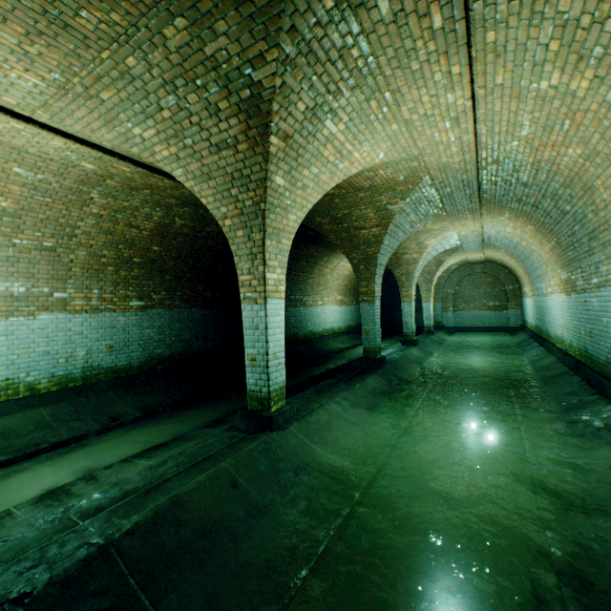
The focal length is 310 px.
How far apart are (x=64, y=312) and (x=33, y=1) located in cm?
557

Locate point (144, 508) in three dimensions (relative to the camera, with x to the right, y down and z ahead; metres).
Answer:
(-1.43, 1.80, 2.71)

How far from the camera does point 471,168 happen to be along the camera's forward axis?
19.1 ft

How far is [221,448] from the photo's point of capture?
151 inches

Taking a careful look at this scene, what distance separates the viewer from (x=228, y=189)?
422cm

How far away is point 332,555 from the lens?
8.88ft

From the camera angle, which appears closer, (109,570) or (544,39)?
(109,570)

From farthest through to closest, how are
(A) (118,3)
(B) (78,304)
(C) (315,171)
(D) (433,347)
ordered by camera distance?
(D) (433,347) > (B) (78,304) > (C) (315,171) > (A) (118,3)

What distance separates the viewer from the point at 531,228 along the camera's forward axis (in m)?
8.60

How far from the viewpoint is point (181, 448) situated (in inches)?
179

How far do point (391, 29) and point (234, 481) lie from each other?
4716 millimetres

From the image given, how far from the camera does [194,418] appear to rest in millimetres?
6375

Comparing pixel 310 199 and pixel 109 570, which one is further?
pixel 310 199

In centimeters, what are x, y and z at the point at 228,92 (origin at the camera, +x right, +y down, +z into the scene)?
(-83, -229, 328)

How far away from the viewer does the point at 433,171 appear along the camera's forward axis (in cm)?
588

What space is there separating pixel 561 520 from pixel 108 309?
8549 mm

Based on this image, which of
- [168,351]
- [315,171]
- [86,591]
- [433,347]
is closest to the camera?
[86,591]

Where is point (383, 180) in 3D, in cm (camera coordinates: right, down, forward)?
(166, -266, 651)

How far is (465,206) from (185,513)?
8.79 metres

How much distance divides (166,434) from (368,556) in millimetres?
4227

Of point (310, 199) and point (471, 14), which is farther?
point (310, 199)

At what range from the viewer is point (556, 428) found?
15.7ft

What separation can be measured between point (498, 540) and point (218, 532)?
2546mm
